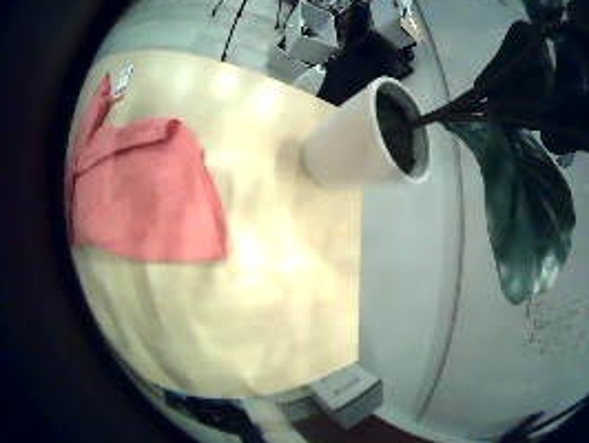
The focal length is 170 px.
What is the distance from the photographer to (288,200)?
35.0 cm

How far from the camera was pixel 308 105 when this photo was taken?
34.2cm

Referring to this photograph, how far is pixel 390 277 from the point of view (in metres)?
0.817

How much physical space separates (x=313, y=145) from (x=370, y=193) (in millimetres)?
761

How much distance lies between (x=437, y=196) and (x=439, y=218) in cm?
10.6

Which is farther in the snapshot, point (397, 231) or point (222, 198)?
point (397, 231)

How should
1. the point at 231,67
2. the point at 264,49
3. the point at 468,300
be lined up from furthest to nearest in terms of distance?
1. the point at 264,49
2. the point at 468,300
3. the point at 231,67

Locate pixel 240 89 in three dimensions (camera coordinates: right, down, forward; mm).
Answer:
(-136, -252, 287)

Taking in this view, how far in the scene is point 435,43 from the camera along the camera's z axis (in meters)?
0.363

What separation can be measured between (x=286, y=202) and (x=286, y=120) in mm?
176

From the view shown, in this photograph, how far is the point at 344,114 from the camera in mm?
208

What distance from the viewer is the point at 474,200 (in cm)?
38.6

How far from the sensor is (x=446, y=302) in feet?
1.712

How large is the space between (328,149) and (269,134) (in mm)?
141

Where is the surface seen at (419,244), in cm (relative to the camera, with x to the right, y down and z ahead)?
(57.7, 14.0, 64.6)

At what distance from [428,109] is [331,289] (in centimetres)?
93.9

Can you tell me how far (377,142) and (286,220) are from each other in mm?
234

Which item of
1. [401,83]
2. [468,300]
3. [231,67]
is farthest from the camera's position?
[401,83]

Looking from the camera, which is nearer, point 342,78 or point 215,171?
point 215,171

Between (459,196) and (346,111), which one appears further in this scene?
(459,196)

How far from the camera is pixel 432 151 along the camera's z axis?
1.763ft

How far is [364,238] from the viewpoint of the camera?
39.19 inches

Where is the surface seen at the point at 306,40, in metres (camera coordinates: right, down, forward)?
(-0.051, -1.032, 0.648)
